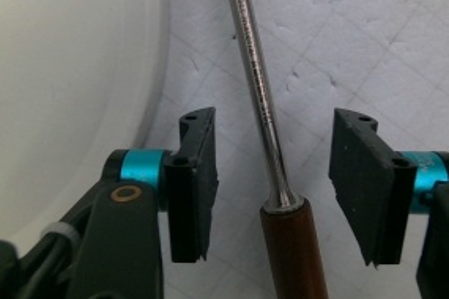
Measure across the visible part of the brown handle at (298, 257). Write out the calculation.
Actual span ≈ 1.6 cm
Endpoints: (271, 263), (319, 253)
Span in pixels = √((319 − 271)² + (263 − 253)²) = 49 px
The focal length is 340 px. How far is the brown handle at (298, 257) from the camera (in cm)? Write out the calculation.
Distance = focal length × actual span / span in pixels = 340 × 1.6 / 49 = 11.1 cm
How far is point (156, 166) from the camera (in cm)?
7.5
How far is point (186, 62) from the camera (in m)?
0.12
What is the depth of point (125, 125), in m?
0.11
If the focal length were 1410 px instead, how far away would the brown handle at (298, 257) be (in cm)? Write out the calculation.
Distance = focal length × actual span / span in pixels = 1410 × 1.6 / 49 = 46.0 cm
